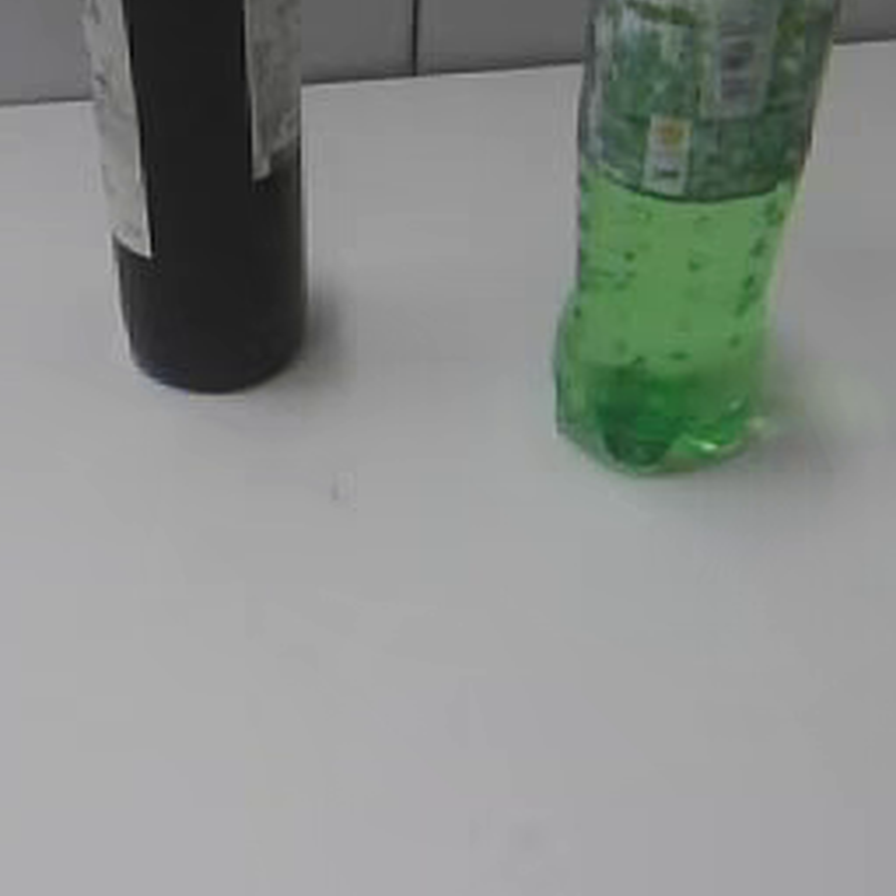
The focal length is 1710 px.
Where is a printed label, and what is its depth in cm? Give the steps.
Position in the image: (691, 82)
Endpoints: (589, 70), (815, 88)
Span in the image = sqrt((815 - 589)^2 + (88 - 70)^2) = 227 px
Real span: about 5.3 cm
Distance = focal length * real span / span in the image = 1710 * 5.3 / 227 = 39.9 cm
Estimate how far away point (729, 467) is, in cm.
48.9
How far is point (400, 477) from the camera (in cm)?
49.0
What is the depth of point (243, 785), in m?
0.413
